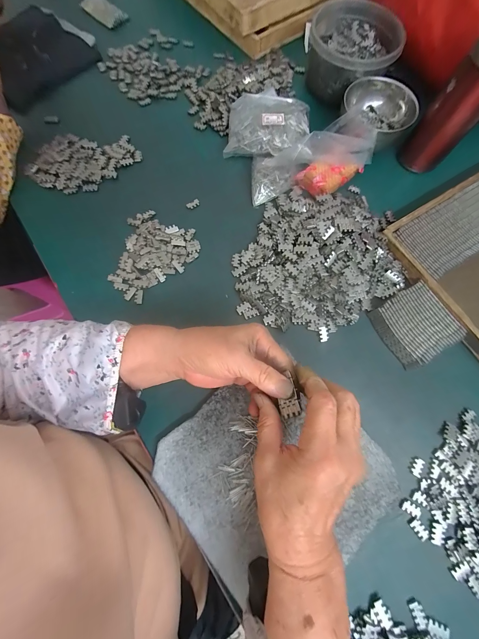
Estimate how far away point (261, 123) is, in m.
0.381
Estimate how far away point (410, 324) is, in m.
0.314
